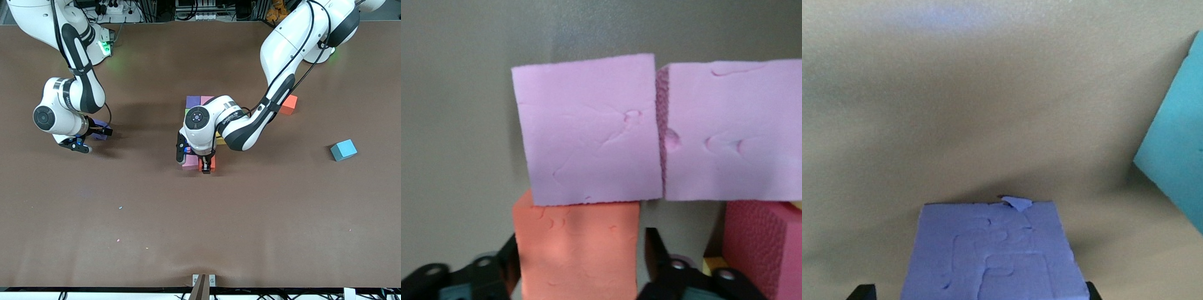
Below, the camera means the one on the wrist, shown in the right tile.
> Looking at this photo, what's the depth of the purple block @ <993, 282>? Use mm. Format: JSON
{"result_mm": 109}
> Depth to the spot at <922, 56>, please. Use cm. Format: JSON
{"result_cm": 12.6}
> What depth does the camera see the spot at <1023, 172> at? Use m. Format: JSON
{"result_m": 0.148}
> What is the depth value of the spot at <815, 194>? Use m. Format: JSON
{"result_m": 0.148}
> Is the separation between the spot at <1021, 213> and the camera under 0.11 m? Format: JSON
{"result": false}
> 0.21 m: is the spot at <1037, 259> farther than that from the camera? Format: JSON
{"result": false}
